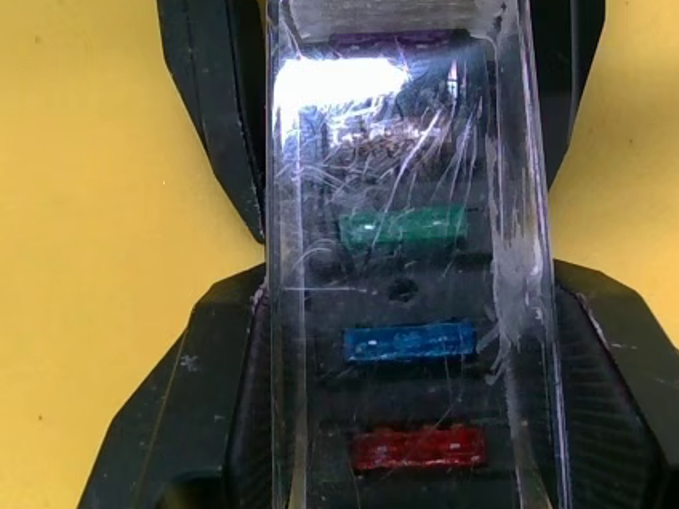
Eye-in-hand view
From the surface at x=297, y=447, how far is the surface at x=47, y=213, in centimetres?
8.6 cm
the surface at x=15, y=288 further than 27 cm from cam
Answer yes or no.
No
farther from camera: the surface at x=192, y=101 or the surface at x=399, y=8?
The surface at x=192, y=101
Where along the depth axis is the surface at x=591, y=444, counting from the camera, in centimetres?
7.2 cm
For this image, determine the depth of the surface at x=47, y=213. Report lengths in centimetres.
13.8 cm
Please report the distance between the lens and the surface at x=253, y=224. Report lengths in centimetres.
12.5 cm
Distance from the surface at x=591, y=444 to the surface at x=15, y=288, in centimetres?
12.1 cm
